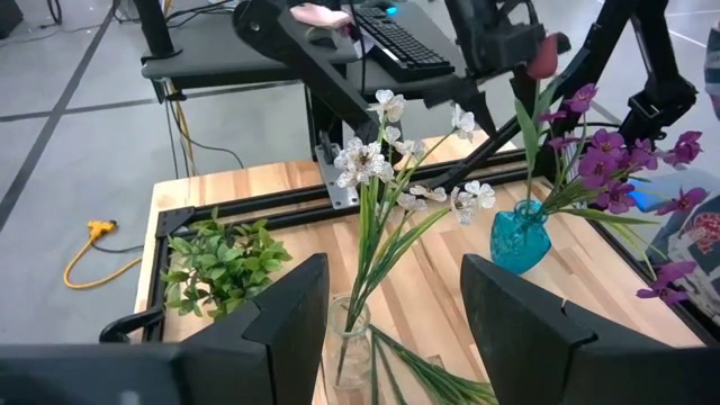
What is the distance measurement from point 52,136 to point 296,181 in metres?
2.481

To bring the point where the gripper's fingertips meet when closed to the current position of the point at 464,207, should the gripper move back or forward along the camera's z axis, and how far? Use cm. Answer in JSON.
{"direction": "forward", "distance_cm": 20.3}

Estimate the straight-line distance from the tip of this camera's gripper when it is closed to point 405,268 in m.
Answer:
0.490

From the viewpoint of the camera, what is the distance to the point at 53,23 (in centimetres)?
359.5

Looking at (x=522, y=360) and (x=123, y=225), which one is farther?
(x=123, y=225)

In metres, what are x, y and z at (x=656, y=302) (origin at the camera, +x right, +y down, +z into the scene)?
(0.446, 0.146, 0.548)

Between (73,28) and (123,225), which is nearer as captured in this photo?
(123,225)

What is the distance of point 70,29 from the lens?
3522 millimetres

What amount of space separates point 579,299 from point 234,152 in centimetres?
206.9

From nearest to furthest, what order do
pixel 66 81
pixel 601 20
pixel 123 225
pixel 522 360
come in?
pixel 522 360 < pixel 601 20 < pixel 123 225 < pixel 66 81

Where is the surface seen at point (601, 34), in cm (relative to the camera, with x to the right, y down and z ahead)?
(36.4, -26.3, 55.2)

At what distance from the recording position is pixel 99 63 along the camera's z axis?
9.991 ft

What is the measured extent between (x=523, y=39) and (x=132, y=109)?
2.858m

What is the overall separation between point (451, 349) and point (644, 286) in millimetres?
338

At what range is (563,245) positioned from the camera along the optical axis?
2.050ft

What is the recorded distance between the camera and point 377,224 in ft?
1.094

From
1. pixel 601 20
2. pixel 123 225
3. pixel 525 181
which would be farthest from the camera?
pixel 123 225

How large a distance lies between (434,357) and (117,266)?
1.674 m

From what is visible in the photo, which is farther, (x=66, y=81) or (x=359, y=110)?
(x=66, y=81)

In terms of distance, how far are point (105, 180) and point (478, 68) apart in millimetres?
2257

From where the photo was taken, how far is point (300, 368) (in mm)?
76

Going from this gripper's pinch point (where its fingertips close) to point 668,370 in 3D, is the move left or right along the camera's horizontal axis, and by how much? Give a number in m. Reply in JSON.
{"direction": "right", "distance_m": 0.025}

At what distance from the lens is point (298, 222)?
64.9cm

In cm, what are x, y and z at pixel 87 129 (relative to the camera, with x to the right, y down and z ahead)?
(-181.8, -50.2, 237.3)

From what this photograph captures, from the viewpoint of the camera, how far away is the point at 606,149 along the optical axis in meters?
0.422

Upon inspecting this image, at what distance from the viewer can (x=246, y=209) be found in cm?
66.2

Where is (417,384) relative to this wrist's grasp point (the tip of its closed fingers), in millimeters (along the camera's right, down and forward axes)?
(60, 209, 354)
